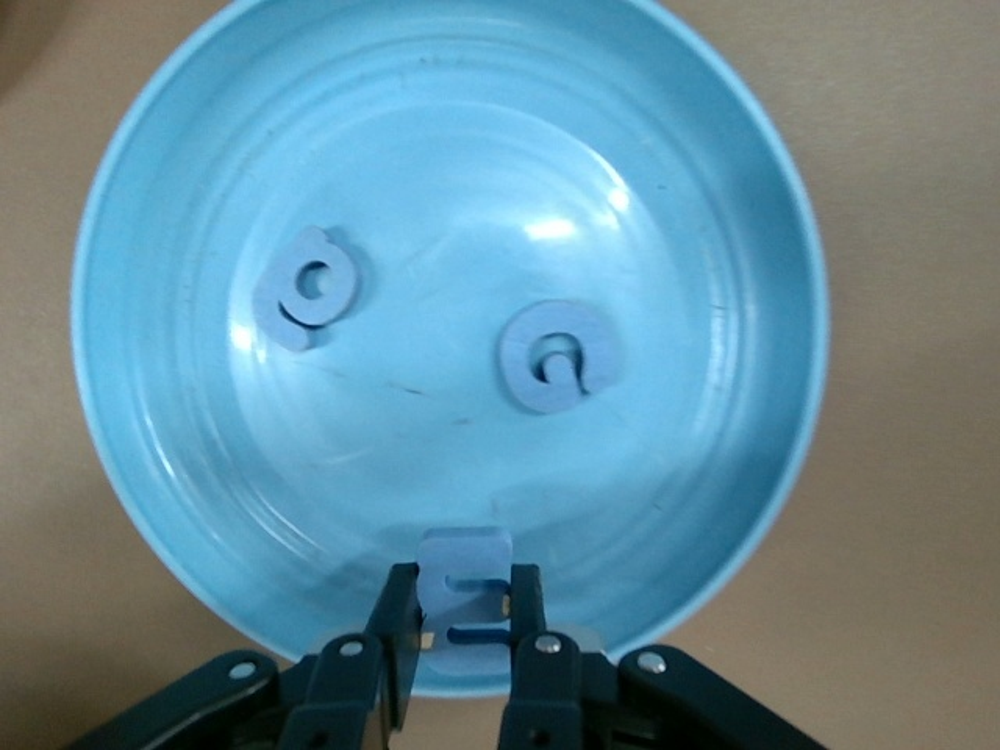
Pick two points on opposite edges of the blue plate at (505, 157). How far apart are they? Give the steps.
Real span ≈ 19.6 cm
Edges: (74, 328), (827, 328)
Span in pixels = 827 − 74 = 753 px
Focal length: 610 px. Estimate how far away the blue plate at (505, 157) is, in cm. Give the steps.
Distance from the camera = focal length × real span ÷ span in pixels = 610 × 19.6 ÷ 753 = 15.9 cm
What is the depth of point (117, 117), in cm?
17.8
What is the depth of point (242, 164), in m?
0.168
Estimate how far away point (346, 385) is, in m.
0.181
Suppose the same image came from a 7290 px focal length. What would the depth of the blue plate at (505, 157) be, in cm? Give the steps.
Distance from the camera = focal length × real span ÷ span in pixels = 7290 × 19.6 ÷ 753 = 189.8 cm
